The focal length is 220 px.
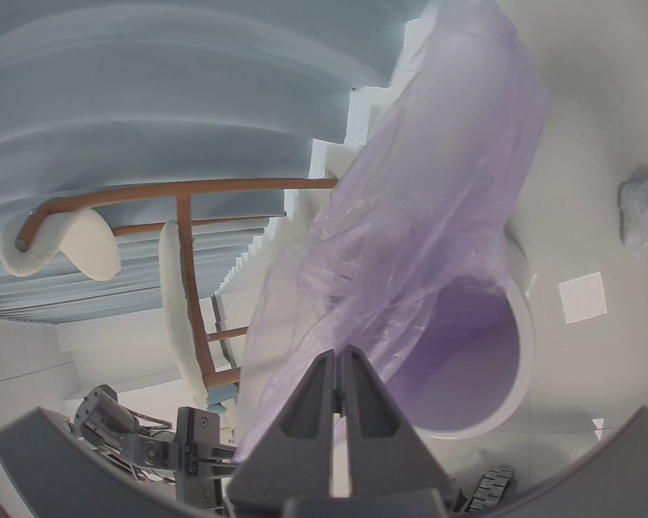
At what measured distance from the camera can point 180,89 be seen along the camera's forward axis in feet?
0.851

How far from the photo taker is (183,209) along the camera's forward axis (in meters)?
0.398

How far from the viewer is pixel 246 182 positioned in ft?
1.458

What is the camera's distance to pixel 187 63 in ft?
0.782

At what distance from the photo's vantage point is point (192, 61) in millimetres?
240

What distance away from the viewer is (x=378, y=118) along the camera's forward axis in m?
0.399

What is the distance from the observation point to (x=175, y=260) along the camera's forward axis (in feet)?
1.178

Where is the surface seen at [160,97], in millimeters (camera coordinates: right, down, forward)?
(-273, -254, 251)

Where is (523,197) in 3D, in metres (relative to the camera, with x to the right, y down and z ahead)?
(0.293, -0.085, 0.236)

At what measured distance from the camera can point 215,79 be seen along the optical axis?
278 mm

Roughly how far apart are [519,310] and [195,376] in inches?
17.99

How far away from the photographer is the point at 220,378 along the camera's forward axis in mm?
388

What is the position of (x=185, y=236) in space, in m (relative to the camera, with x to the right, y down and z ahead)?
(-0.298, -0.044, 0.425)
